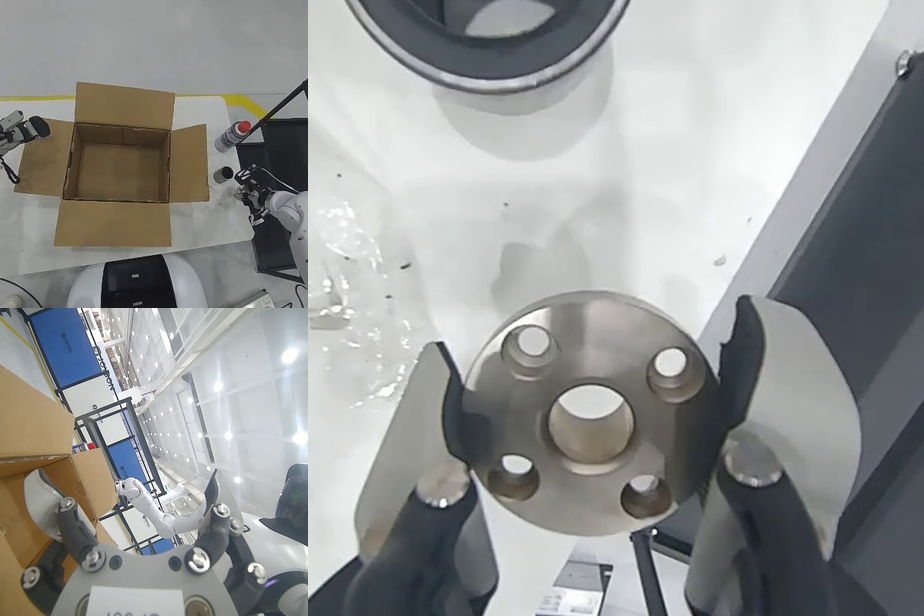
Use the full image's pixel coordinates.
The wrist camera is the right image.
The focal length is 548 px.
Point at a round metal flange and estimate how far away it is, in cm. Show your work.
Location: (589, 427)
Endpoints: (590, 292), (590, 535)
Size in the image = 535 − 292 = 243 px
Real size ≈ 5.0 cm
Depth = focal length × real size / size in the image = 548 × 5.0 / 243 = 11.3 cm
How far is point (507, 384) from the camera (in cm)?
11.0
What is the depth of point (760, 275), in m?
0.81
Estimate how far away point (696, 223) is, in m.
0.17
